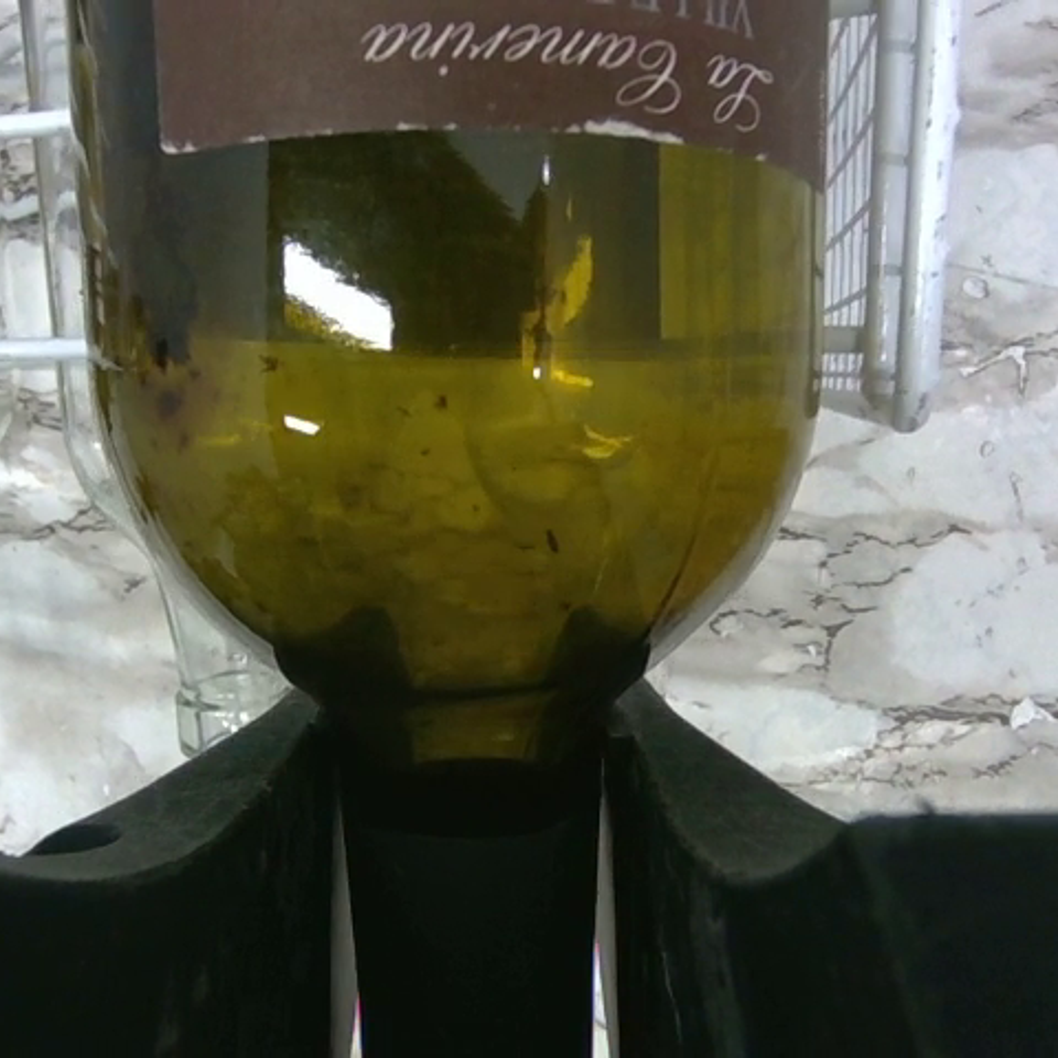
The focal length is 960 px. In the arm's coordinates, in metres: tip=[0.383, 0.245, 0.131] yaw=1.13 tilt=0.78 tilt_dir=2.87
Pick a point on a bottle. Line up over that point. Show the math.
Bottle: at (455, 210)
Where the gripper would land: (486, 656)
Gap right in the image ≈ 0.011 m (as if seen from straight overhead; perspective puts the point's pixel left of the landing spot)
Gap up in the image ≈ 0.053 m
Image right, in the arm's axes = (cos(yaw), sin(yaw)) = (cos(1.13), sin(1.13)) = (0.427, 0.904)
Image up, in the arm's axes = (-sin(yaw), cos(yaw)) = (-0.904, 0.427)
Move = gap right * image right + gap up * image up = 0.011 * (0.427, 0.904) + 0.053 * (-0.904, 0.427) = (-0.043, 0.033) m
Goal = tip + move = (0.383, 0.245) + (-0.043, 0.033) = (0.340, 0.278) m
Distance to move = sqrt((-0.043)^2 + 0.033^2) = 0.054 m
Already lined up (within 0.02 m)? 0.054 >= 0.02, so no
